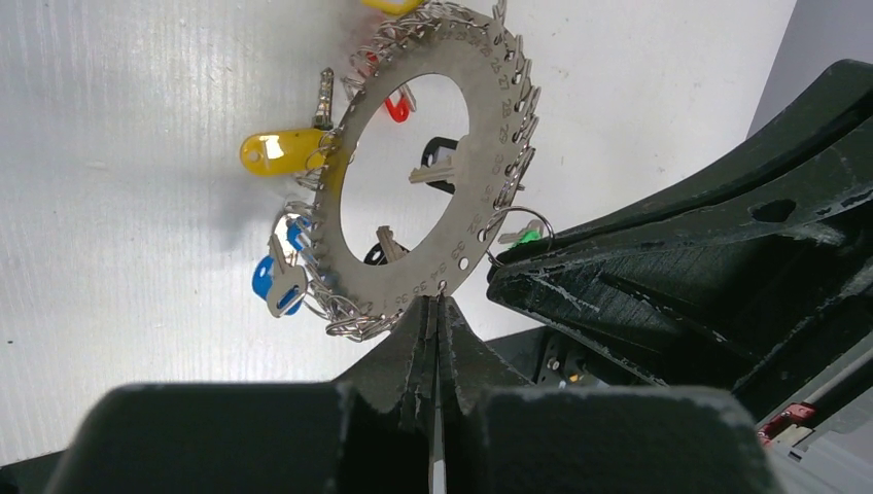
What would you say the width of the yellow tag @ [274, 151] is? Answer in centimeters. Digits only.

2.3

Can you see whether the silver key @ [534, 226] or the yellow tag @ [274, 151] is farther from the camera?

silver key

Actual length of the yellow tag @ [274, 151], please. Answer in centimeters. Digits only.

4.0

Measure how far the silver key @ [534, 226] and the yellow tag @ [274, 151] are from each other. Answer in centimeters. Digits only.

23.4

